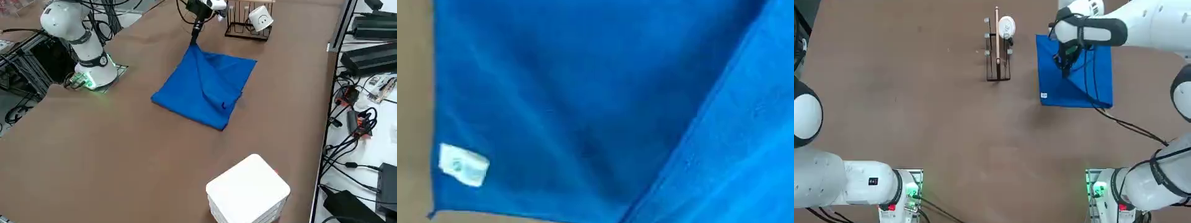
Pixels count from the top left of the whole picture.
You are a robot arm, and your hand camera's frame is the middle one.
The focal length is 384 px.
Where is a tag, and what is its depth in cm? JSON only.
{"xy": [462, 166], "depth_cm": 26.3}
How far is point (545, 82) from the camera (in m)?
0.243
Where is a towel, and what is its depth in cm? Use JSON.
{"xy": [627, 58], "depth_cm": 24.1}
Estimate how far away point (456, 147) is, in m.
0.258
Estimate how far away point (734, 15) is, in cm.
23.5
